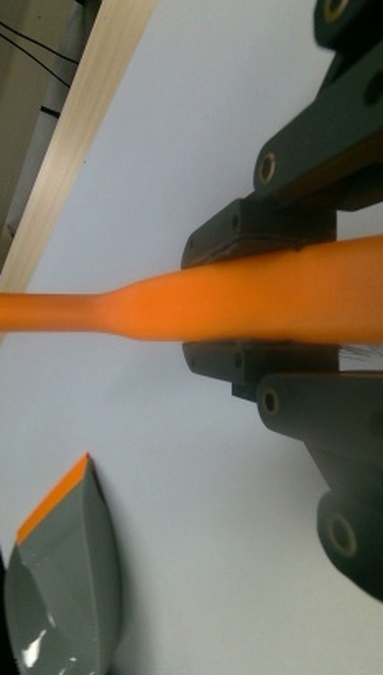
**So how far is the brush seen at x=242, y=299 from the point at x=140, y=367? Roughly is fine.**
0.15 m

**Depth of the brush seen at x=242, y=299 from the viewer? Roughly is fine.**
0.08 m

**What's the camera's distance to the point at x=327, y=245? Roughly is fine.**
0.07 m

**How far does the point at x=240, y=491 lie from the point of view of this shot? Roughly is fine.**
0.18 m

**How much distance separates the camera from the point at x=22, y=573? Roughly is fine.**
0.34 m

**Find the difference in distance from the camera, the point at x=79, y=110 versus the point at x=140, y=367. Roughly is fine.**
0.07 m

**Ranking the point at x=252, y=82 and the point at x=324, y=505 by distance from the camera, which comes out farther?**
the point at x=252, y=82

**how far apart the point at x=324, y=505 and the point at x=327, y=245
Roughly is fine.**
0.05 m

